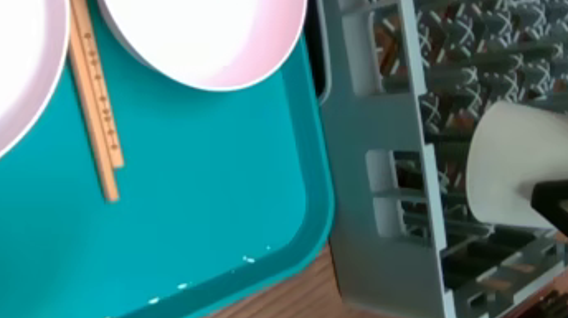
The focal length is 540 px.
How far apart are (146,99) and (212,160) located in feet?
0.180

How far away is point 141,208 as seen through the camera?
1.055 feet

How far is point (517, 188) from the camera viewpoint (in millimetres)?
308

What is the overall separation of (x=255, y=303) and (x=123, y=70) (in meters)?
0.176

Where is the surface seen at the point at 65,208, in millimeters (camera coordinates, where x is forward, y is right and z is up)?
(299, -119, -28)

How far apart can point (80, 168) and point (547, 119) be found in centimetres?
27.0

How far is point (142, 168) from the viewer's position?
321mm

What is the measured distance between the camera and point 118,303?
12.43 inches

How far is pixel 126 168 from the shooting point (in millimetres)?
316

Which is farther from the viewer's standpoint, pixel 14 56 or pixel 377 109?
pixel 377 109

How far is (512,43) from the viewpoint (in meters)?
0.475

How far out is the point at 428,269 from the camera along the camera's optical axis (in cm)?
32.5

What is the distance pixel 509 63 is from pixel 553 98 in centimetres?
7.6

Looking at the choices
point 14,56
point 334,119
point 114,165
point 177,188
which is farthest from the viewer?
point 334,119

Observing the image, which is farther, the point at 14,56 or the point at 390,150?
the point at 390,150

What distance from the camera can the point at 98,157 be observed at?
0.992ft

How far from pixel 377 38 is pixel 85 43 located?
0.532 ft

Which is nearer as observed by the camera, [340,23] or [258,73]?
[258,73]

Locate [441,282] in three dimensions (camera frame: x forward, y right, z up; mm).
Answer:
(320, 97, -76)

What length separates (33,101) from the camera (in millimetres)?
274

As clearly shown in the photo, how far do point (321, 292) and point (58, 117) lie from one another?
0.714ft

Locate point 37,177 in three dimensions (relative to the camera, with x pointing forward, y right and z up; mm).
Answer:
(291, -130, -10)

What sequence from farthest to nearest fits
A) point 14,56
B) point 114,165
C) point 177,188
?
point 177,188, point 114,165, point 14,56
